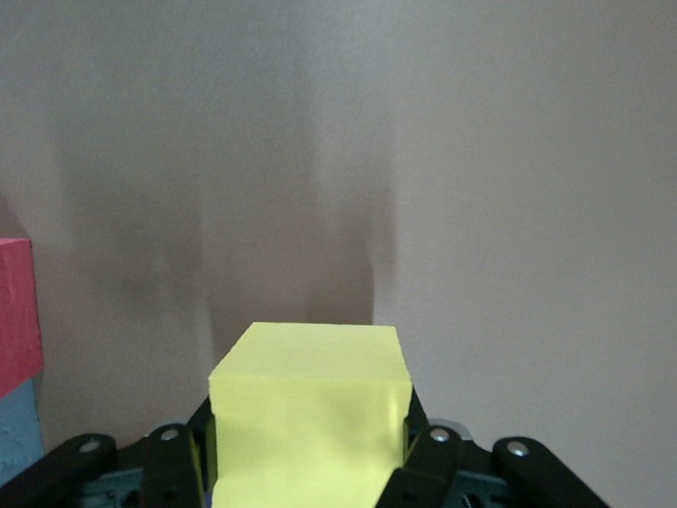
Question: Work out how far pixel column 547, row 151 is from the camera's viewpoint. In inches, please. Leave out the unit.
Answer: 7.9

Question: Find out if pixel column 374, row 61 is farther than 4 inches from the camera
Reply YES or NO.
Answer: YES

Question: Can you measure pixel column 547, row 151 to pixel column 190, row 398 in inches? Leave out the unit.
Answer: 8.4

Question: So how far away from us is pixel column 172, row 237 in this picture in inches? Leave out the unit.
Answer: 7.3

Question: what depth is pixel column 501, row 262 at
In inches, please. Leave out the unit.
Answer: 8.1

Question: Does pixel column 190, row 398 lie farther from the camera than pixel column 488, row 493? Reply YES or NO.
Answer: YES

